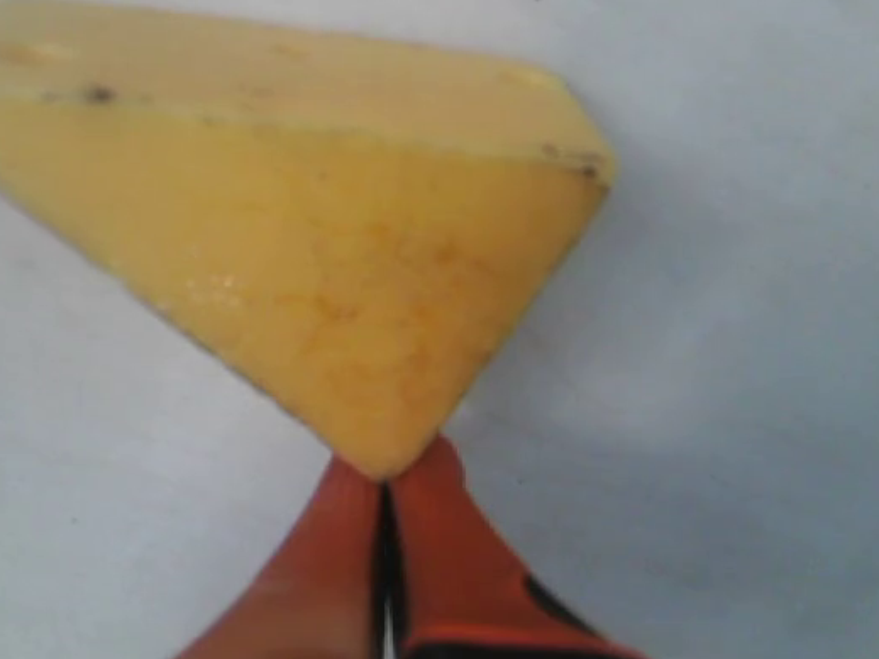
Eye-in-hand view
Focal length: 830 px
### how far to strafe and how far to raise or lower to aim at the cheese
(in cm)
left: 0.6 cm; up: 5.0 cm

